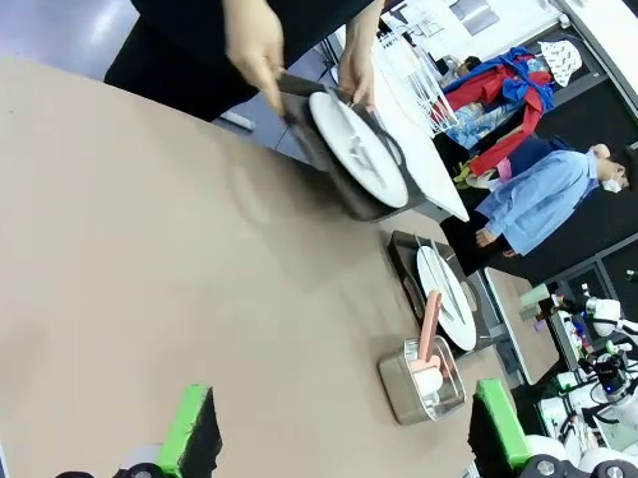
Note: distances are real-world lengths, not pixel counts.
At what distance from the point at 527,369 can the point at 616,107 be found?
3228mm

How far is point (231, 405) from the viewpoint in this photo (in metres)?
0.422

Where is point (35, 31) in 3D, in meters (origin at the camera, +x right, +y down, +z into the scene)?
(-1.161, -0.863, 1.519)

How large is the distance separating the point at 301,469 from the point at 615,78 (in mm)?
4687

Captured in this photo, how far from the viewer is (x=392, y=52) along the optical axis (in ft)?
5.994

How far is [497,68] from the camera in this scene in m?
2.311

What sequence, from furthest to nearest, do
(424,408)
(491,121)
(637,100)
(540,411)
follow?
(637,100), (491,121), (540,411), (424,408)

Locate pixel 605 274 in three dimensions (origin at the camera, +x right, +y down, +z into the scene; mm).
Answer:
(2787, 316, 3920)

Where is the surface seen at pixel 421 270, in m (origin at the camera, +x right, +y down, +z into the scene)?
(0.210, 0.064, 0.934)

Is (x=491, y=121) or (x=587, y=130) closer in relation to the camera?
(x=491, y=121)

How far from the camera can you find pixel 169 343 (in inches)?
15.85

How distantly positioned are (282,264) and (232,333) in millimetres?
155

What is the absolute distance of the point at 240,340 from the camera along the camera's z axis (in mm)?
478

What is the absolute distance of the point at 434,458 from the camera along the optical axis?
0.662 metres

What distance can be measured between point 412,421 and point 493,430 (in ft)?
1.803

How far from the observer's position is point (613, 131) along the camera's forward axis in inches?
146.93

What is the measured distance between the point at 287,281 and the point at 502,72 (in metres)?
2.197

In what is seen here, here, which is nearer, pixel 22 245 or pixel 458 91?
pixel 22 245

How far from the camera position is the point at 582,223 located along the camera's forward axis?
405.3 cm

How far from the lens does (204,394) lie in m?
0.130

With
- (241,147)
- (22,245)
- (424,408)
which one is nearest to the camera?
(22,245)

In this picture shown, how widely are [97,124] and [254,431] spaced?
365 mm

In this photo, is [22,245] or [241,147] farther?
[241,147]
